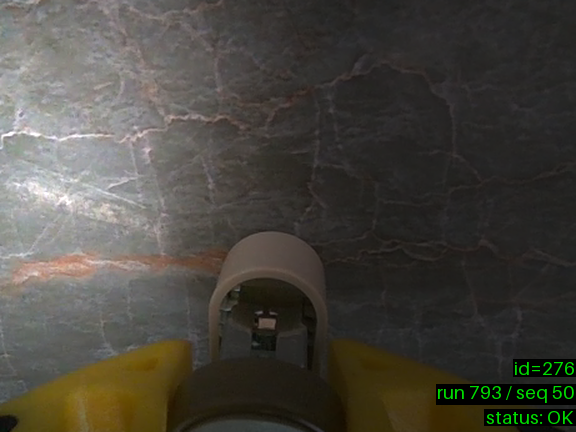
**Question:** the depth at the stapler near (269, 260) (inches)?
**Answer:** 3.5 inches

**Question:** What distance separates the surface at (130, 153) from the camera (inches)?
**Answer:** 3.8 inches

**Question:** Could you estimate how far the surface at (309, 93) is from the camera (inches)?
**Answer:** 3.5 inches

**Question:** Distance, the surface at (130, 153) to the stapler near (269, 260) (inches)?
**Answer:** 1.4 inches

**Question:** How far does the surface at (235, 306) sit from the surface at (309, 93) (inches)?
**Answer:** 1.6 inches

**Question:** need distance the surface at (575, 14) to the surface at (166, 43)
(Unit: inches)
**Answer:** 2.8 inches

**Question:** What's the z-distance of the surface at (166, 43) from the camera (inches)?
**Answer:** 3.4 inches

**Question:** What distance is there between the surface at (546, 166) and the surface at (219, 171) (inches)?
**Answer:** 2.5 inches

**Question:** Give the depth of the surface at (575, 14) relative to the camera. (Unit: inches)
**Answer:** 3.2 inches

